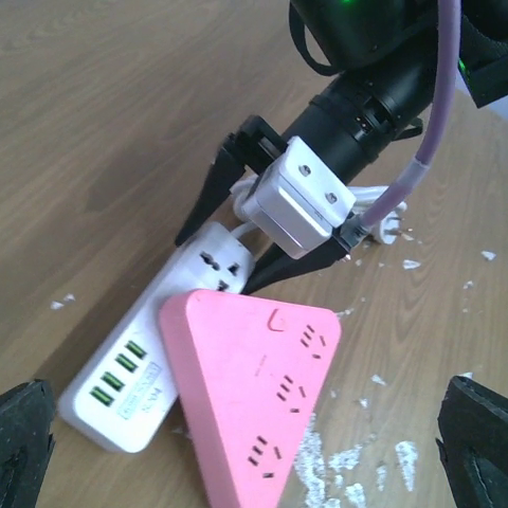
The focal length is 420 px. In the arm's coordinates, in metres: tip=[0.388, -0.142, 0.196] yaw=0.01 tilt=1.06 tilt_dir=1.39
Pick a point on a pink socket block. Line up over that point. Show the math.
Pink socket block: at (249, 357)
Going straight down, the gripper lands at: (144, 482)
Offset right in the image: about 0.048 m
Offset up in the image: about 0.064 m
Image right, in the arm's axes = (cos(yaw), sin(yaw)) = (cos(0.01), sin(0.01)) = (1.000, 0.010)
Image up, in the arm's axes = (-sin(yaw), cos(yaw)) = (-0.010, 1.000)
Move = offset right * image right + offset up * image up = 0.048 * (1.000, 0.010) + 0.064 * (-0.010, 1.000) = (0.047, 0.064) m
Goal = tip + move = (0.388, -0.142) + (0.047, 0.064) = (0.435, -0.078) m
Length of the move = sqrt(0.047^2 + 0.064^2) = 0.079 m
Already lined up (within 0.02 m)? 0.079 >= 0.02, so no
